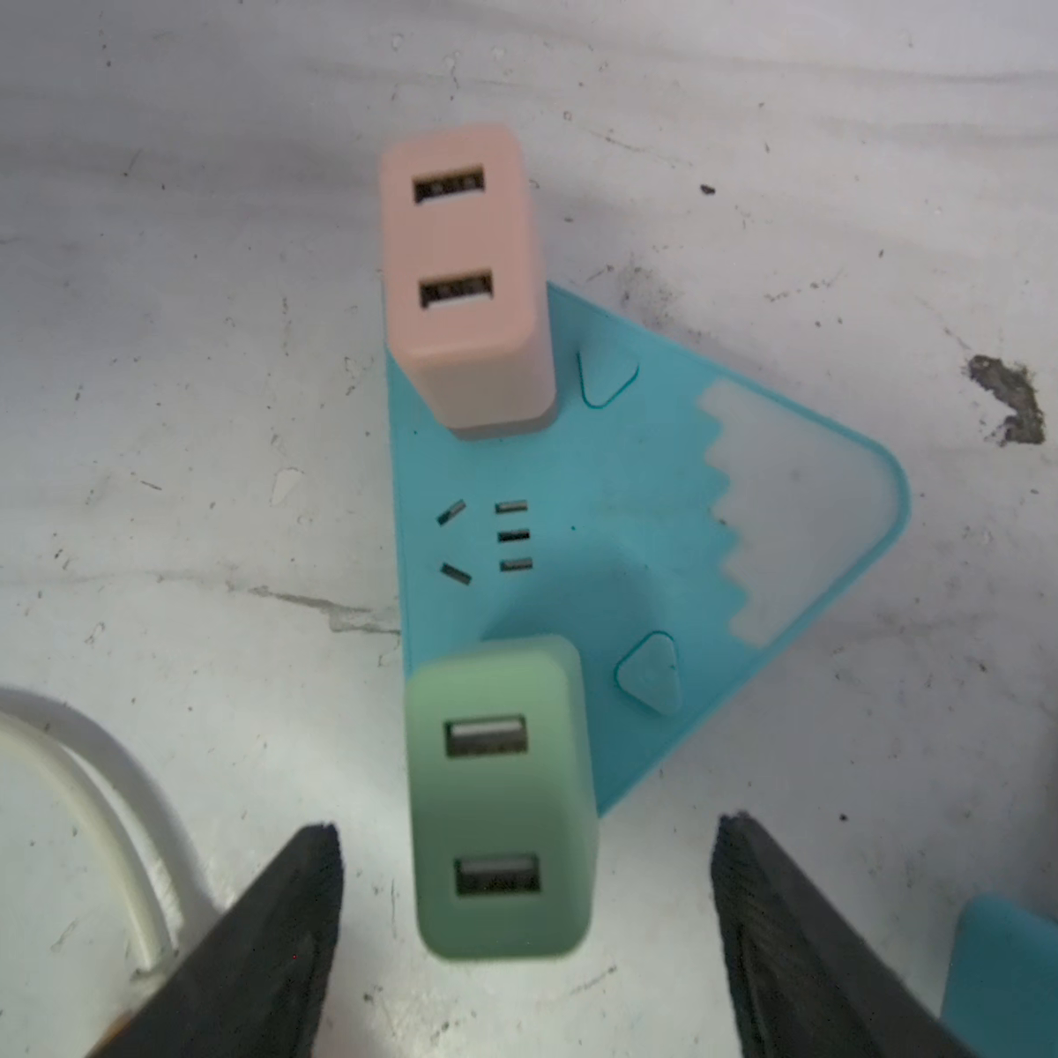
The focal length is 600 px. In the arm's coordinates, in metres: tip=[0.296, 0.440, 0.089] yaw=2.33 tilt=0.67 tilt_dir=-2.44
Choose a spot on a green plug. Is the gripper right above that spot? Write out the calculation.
Green plug: at (498, 798)
Where the gripper would land: (516, 851)
Gap right in the picture ≈ -0.002 m
Gap up in the picture ≈ 0.009 m
Picture right, in the arm's axes = (cos(yaw), sin(yaw)) = (cos(2.33), sin(2.33)) = (-0.688, 0.725)
Picture up, in the arm's axes = (-sin(yaw), cos(yaw)) = (-0.725, -0.688)
Move = gap right · picture right + gap up · picture up = -0.002 · (-0.688, 0.725) + 0.009 · (-0.725, -0.688) = (-0.005, -0.008) m
New position = tip + move = (0.296, 0.440) + (-0.005, -0.008) = (0.291, 0.432) m
Distance to move = √((-0.005)² + (-0.008)²) = 0.009 m
Lined up (within 0.02 m)? 0.009 < 0.02, so yes
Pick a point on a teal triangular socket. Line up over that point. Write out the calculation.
Teal triangular socket: at (600, 524)
Where the gripper would land: (516, 851)
Gap right in the picture ≈ 0.021 m
Gap up in the picture ≈ 0.054 m
Picture right, in the arm's axes = (cos(yaw), sin(yaw)) = (cos(2.33), sin(2.33)) = (-0.688, 0.725)
Picture up, in the arm's axes = (-sin(yaw), cos(yaw)) = (-0.725, -0.688)
Move = gap right · picture right + gap up · picture up = 0.021 · (-0.688, 0.725) + 0.054 · (-0.725, -0.688) = (-0.054, -0.022) m
New position = tip + move = (0.296, 0.440) + (-0.054, -0.022) = (0.242, 0.418) m
Distance to move = √((-0.054)² + (-0.022)²) = 0.058 m
Already lined up (within 0.02 m)? 0.058 ≥ 0.02, so no
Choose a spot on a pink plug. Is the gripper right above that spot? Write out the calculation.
Pink plug: at (464, 276)
Where the gripper would land: (516, 851)
Gap right in the picture ≈ -0.009 m
Gap up in the picture ≈ 0.086 m
Picture right, in the arm's axes = (cos(yaw), sin(yaw)) = (cos(2.33), sin(2.33)) = (-0.688, 0.725)
Picture up, in the arm's axes = (-sin(yaw), cos(yaw)) = (-0.725, -0.688)
Move = gap right · picture right + gap up · picture up = -0.009 · (-0.688, 0.725) + 0.086 · (-0.725, -0.688) = (-0.056, -0.066) m
New position = tip + move = (0.296, 0.440) + (-0.056, -0.066) = (0.240, 0.374) m
Distance to move = √((-0.056)² + (-0.066)²) = 0.087 m
Lined up (within 0.02 m)? 0.087 ≥ 0.02, so no
